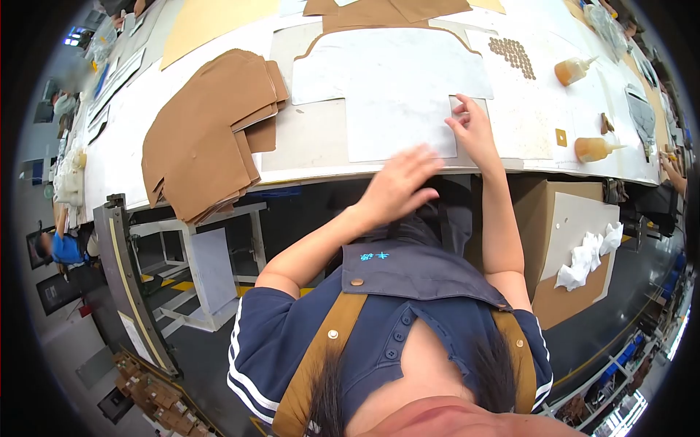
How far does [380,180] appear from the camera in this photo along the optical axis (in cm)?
35.8

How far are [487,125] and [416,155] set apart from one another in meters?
0.14

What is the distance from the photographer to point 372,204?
0.35 m

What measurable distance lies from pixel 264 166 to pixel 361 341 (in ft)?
1.21

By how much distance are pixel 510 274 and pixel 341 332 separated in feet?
1.00

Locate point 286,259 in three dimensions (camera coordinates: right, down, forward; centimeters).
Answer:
(-13.3, 7.6, 37.9)

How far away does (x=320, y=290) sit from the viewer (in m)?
0.26

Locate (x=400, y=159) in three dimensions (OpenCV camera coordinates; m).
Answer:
(0.063, -0.093, 0.351)

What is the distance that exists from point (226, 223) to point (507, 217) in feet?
2.91

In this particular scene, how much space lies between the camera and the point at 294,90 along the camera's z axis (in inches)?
15.46

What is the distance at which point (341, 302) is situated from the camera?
235 mm

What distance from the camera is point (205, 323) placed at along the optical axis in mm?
584

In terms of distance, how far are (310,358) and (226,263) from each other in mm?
733

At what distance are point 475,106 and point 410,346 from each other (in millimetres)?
368

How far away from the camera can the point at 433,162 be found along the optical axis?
1.115ft

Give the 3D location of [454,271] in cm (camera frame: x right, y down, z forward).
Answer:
(12.9, 7.6, 28.6)

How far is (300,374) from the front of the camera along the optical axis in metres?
0.16

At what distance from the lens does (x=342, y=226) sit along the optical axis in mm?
376
